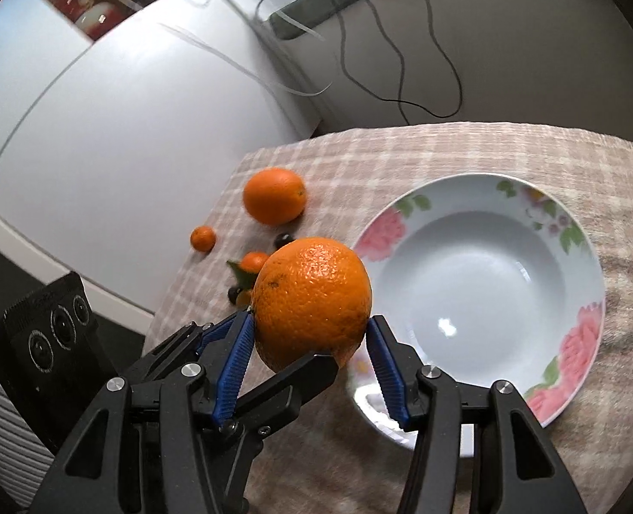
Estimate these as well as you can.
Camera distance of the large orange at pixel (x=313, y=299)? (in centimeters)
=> 11.0
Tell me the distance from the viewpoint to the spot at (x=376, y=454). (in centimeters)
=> 13.3
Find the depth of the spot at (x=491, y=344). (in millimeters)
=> 130
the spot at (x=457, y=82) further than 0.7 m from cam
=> Nope.
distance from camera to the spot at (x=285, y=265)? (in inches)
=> 4.8
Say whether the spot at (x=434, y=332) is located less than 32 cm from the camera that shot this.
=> Yep.
